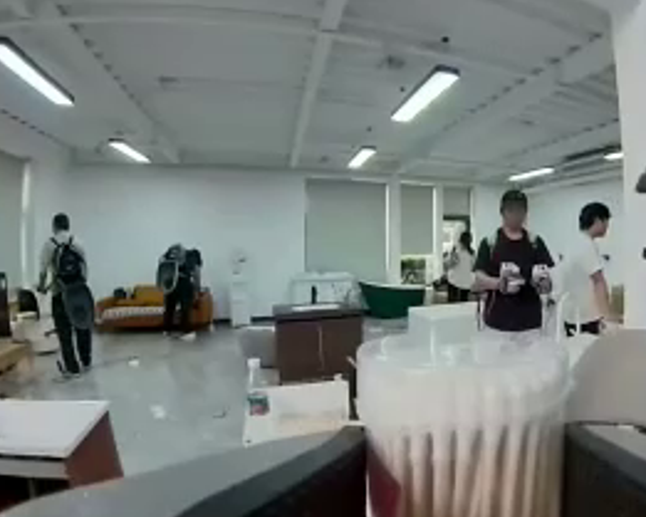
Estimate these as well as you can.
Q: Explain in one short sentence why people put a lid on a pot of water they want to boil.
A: The lid traps heat, so the water boils sooner.
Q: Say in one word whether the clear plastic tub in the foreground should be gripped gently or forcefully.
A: Gently
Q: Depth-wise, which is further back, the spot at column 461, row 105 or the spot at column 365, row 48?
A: spot at column 461, row 105
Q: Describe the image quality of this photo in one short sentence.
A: The photo is rather blurry and low in detail.
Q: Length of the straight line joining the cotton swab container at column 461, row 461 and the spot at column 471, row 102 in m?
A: 4.31
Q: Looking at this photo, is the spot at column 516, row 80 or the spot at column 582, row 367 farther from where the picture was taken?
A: spot at column 516, row 80
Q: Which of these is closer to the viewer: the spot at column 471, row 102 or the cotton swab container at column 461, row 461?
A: cotton swab container at column 461, row 461
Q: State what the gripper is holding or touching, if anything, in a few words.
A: A clear tub of cotton swabs
